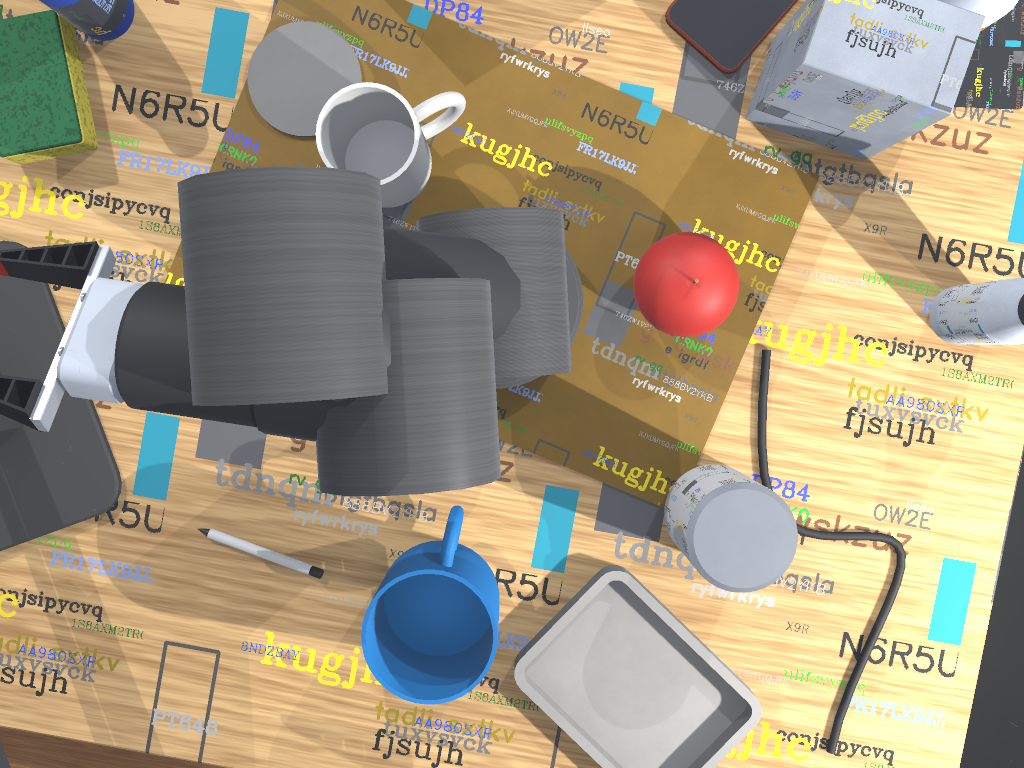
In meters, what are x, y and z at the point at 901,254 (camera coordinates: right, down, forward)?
(0.296, -0.098, 0.791)

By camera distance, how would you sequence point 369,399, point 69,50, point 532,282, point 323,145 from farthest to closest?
point 69,50 → point 323,145 → point 532,282 → point 369,399

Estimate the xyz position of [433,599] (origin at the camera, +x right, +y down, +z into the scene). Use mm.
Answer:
(-60, 165, 797)

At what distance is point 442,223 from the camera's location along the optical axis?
649 millimetres

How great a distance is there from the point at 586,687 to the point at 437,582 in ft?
0.46

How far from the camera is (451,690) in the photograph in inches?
28.05

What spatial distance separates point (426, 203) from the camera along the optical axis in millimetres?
788

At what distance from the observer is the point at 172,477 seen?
0.80 m

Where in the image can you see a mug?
(433, 621)

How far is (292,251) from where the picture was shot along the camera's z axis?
0.47 metres

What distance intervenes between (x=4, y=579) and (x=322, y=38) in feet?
1.57

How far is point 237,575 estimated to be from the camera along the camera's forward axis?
80.1 centimetres

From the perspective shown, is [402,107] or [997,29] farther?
[997,29]

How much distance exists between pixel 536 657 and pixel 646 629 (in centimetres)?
8.7

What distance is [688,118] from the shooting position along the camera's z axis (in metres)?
0.79

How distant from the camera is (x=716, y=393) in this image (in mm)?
793

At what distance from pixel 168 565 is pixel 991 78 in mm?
727

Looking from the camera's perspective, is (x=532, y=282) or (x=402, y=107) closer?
(x=532, y=282)
